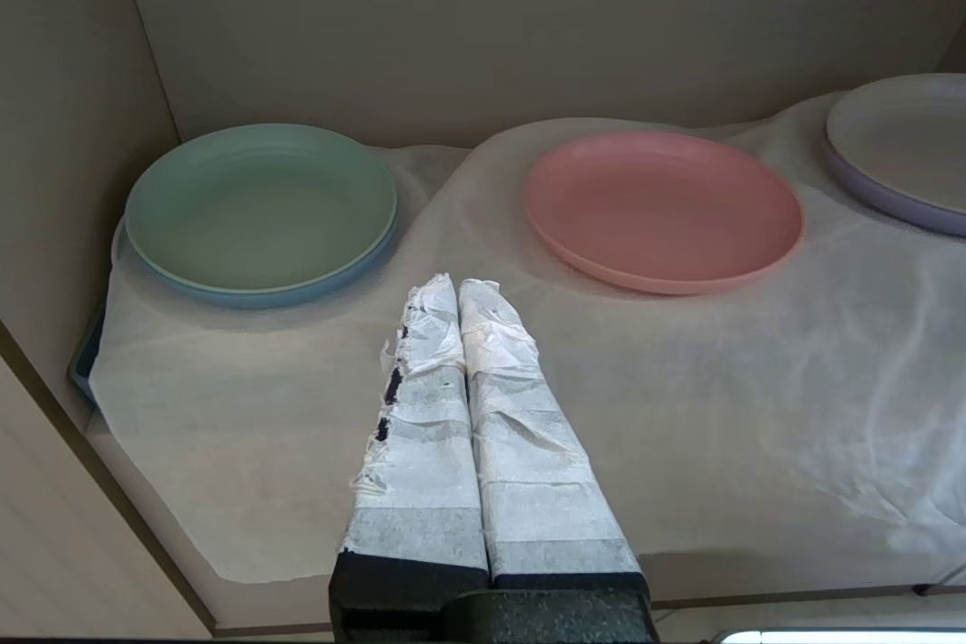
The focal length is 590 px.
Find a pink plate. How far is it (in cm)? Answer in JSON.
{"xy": [663, 207], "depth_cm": 47.1}
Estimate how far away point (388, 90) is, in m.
0.602
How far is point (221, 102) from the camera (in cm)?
61.4
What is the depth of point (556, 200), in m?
0.480
